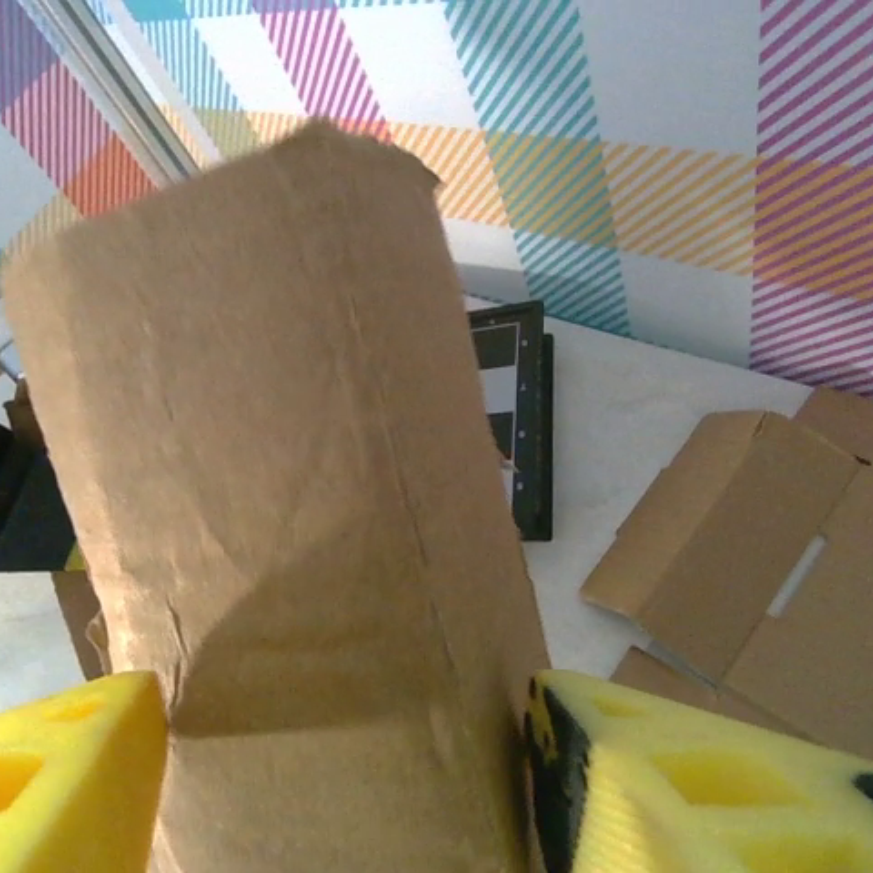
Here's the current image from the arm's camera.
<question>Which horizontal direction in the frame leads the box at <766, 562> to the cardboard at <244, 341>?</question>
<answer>left</answer>
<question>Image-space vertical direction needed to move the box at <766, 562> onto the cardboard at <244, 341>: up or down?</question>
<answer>up</answer>
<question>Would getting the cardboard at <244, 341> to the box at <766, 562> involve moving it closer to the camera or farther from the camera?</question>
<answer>farther</answer>
